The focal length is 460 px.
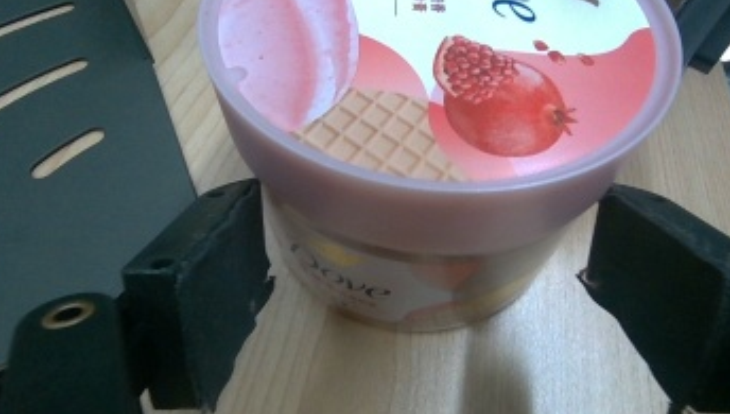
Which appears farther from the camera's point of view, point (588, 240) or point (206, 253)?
point (588, 240)

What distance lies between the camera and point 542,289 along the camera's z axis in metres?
0.133

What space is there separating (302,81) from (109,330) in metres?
0.046

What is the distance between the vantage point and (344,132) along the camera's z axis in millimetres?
70

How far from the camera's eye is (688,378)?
67mm

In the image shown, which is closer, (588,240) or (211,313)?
(211,313)

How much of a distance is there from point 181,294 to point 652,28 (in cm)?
10.1

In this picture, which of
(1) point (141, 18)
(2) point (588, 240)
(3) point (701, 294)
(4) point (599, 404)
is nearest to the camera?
(3) point (701, 294)

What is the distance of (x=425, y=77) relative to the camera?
0.242 feet

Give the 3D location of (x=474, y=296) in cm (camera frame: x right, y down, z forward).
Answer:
(2.6, 2.1, 10.8)

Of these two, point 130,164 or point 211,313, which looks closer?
point 211,313

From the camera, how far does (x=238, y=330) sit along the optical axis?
8.6 centimetres

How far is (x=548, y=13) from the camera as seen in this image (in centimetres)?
9.2

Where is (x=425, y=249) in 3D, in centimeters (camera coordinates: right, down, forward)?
(1.0, 0.7, 7.8)

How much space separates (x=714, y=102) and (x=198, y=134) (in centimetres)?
19.8

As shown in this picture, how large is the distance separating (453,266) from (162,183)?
106mm

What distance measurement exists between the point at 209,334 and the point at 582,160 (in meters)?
0.067

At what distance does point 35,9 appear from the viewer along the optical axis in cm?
20.4

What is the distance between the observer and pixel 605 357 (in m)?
0.123

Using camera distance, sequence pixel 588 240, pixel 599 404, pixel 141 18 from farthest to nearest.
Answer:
pixel 141 18
pixel 588 240
pixel 599 404

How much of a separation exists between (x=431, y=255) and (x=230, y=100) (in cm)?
4.3

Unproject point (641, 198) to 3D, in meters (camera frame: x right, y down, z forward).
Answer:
(0.051, -0.002, 0.083)

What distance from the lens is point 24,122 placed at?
0.169 meters
